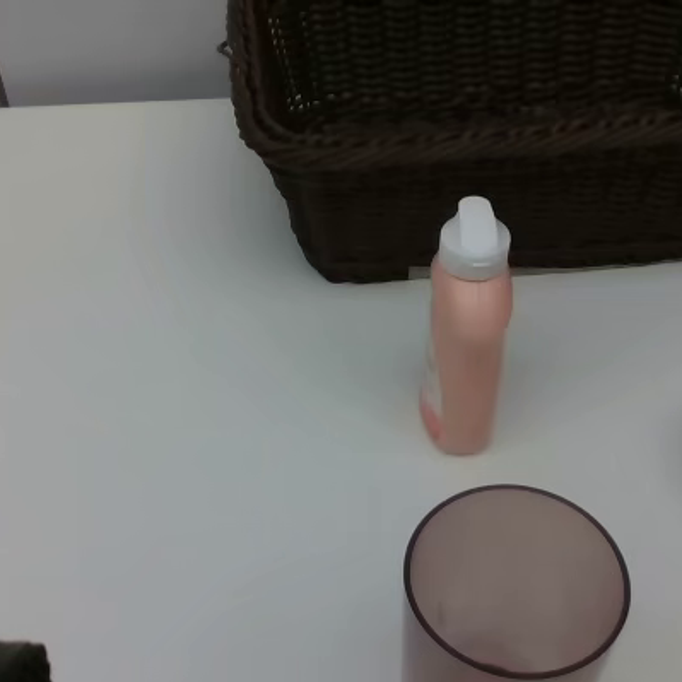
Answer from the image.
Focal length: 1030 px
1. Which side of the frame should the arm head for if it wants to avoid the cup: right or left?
left
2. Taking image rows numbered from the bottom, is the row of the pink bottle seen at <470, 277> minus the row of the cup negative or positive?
positive
